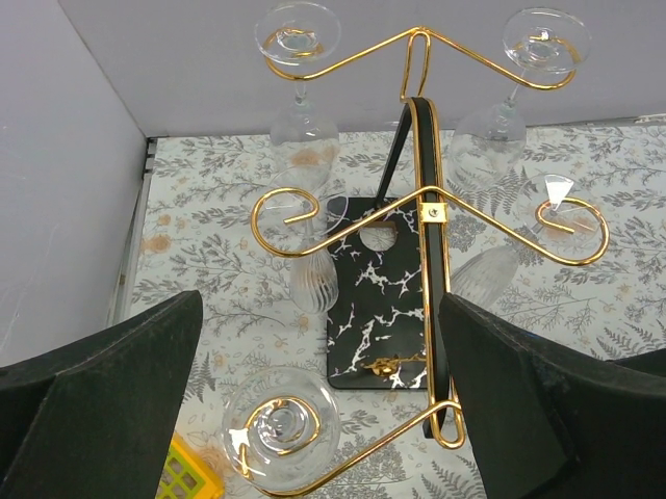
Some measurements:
(1) What's the distance from my viewpoint to the point at x=261, y=458 (millimetres)?
Solution: 236
(2) is the point at x=581, y=140 nearer to camera compared to the point at x=154, y=368
(yes/no)
Solution: No
(3) Find the distance between the point at x=514, y=408 and the camera. (in millimetres)
Solution: 93
(4) Let me know whether the point at x=430, y=475 is farther from the camera than 700mm. (yes/no)
Solution: No
(5) Let me know the depth of the point at x=135, y=165. (in millimetres)
Solution: 642
(6) distance camera the point at x=221, y=168
(in millimetres)
Solution: 631
(7) how far is the point at x=430, y=475 from the point at x=135, y=165 in real life
(in millimetres)
Solution: 602
